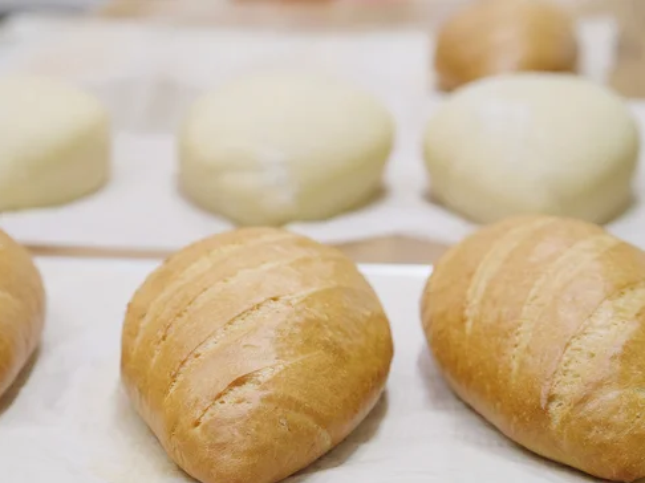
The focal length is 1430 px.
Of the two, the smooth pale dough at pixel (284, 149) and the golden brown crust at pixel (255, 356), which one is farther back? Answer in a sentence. Of the smooth pale dough at pixel (284, 149) and the golden brown crust at pixel (255, 356), the more remote from the camera is the smooth pale dough.
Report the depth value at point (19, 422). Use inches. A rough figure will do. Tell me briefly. The z-distance from the camera to point (19, 422) is 28 in.
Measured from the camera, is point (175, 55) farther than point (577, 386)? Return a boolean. True
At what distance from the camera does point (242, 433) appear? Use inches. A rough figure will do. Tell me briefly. The depth of point (242, 433) is 26 in.
